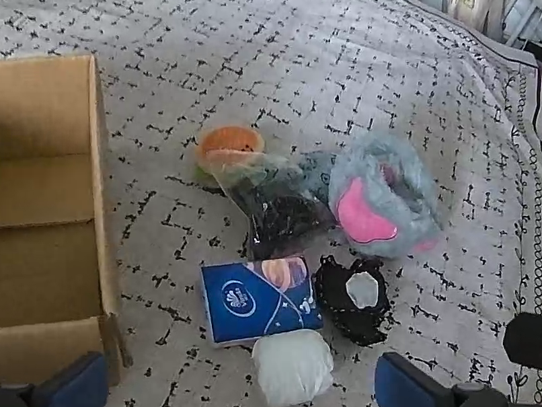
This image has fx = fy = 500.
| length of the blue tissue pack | 70 mm. |
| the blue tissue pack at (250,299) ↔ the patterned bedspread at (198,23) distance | 367 mm. |
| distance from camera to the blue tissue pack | 306 mm. |
